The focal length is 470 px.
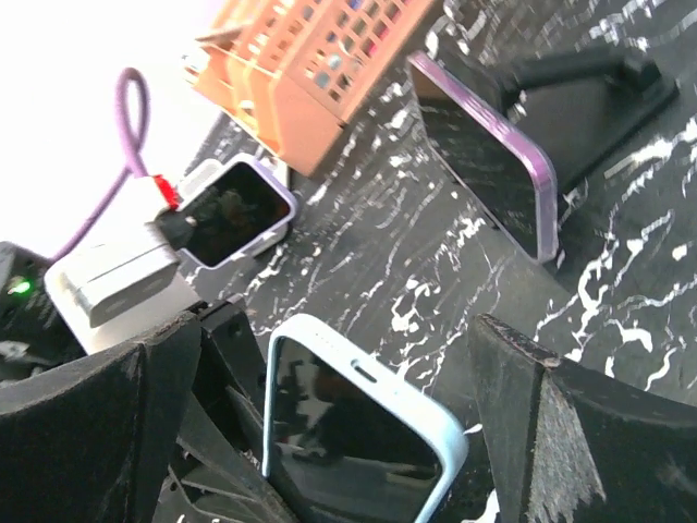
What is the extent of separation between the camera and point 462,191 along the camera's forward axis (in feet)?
1.148

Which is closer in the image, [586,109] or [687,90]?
[687,90]

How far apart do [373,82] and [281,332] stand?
15.53 inches

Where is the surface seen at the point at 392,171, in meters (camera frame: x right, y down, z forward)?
(0.039, -0.079, 0.414)

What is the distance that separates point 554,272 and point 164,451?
23.3 cm

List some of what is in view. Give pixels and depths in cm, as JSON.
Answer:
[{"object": "black stand", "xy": [591, 93], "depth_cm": 30.0}, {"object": "purple phone", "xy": [489, 163], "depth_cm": 25.5}, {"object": "pale-rimmed phone", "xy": [234, 213], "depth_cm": 46.6}]

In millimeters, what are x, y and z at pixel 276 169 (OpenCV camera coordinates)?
(-82, -104, 536)

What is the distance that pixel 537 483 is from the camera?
92 mm

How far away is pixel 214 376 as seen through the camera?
244 mm

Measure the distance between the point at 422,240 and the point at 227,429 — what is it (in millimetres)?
193

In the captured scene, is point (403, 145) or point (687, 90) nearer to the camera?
point (687, 90)

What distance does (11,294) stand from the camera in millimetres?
234

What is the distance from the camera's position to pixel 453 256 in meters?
0.331

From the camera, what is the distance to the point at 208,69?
0.632 meters

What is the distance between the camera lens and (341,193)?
17.91 inches

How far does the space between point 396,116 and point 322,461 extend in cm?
34.1

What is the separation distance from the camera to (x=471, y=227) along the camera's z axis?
331 millimetres

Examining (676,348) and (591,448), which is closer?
(591,448)
